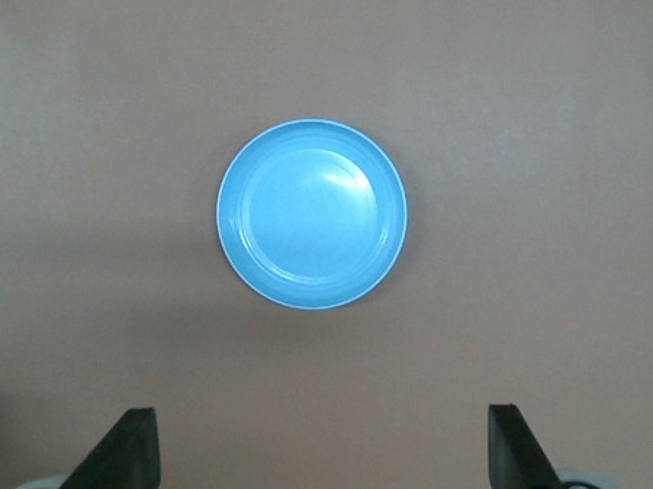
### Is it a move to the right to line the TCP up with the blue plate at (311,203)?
no

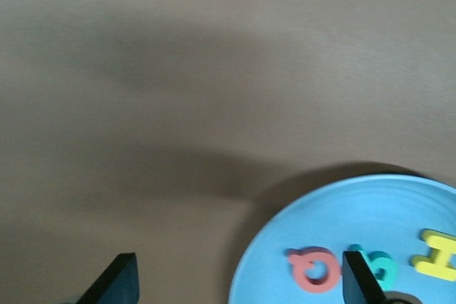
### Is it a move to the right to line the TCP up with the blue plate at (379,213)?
yes

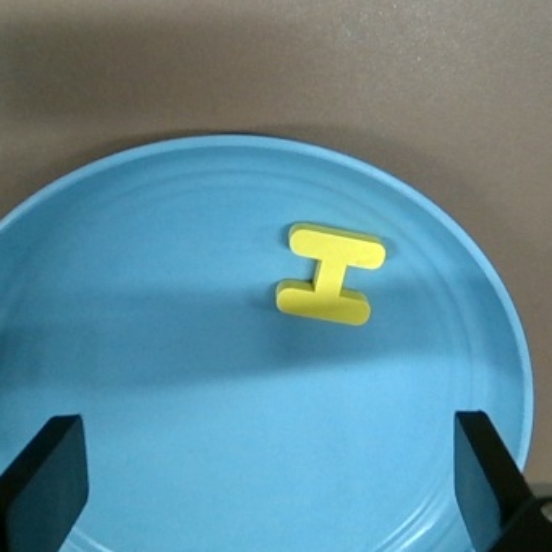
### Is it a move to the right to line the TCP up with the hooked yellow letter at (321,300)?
yes

